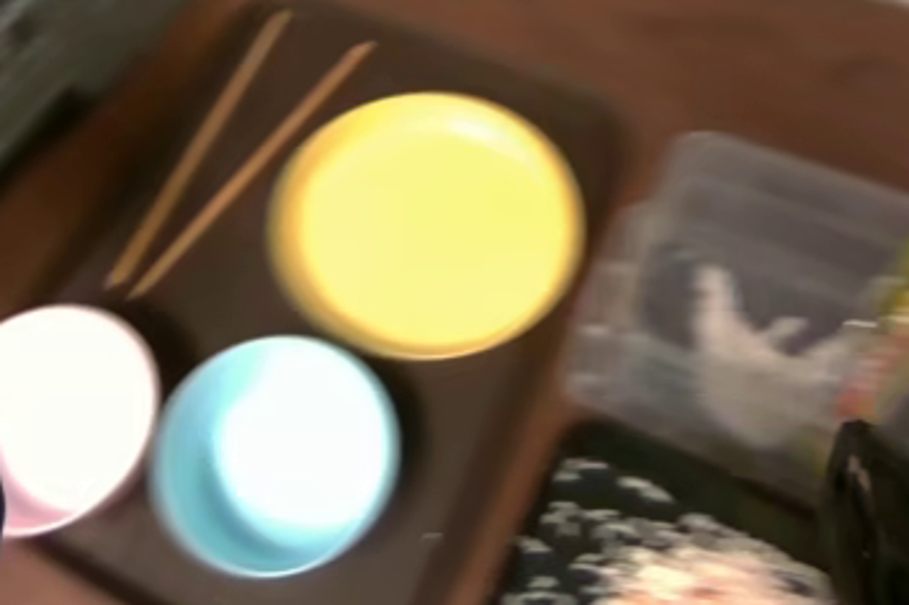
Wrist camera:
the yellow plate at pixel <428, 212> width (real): 19.1 cm
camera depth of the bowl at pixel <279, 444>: 46.8 cm
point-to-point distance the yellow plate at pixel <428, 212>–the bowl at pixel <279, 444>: 17.0 cm
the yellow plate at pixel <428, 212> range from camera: 53.9 cm
